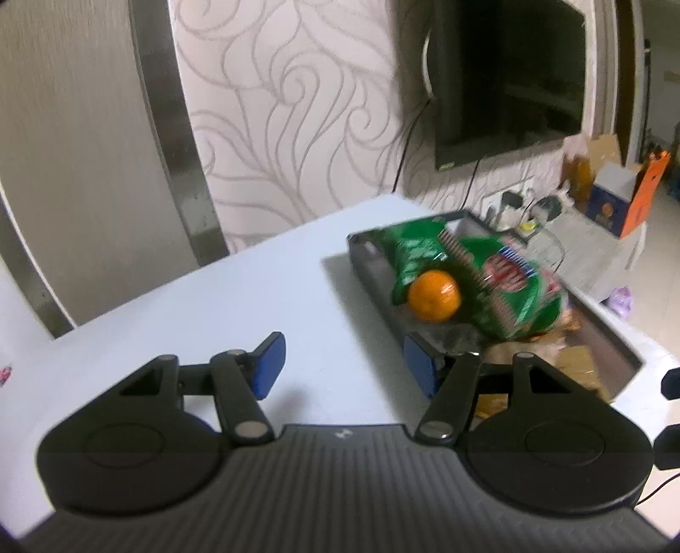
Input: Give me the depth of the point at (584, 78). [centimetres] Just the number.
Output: 79.1
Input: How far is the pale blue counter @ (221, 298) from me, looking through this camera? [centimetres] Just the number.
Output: 34.6
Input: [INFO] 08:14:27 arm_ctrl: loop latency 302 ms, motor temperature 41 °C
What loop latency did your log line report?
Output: 302 ms
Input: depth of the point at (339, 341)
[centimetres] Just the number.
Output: 28.1
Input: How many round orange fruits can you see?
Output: Just one
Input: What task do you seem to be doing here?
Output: I seem to be reaching toward a tray of snacks and fruit on a table, perhaps to pick something up.
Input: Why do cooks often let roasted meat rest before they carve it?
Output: Resting helps the meat hold on to its juices, so less runs out when it is cut.
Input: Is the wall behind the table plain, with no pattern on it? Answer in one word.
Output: No
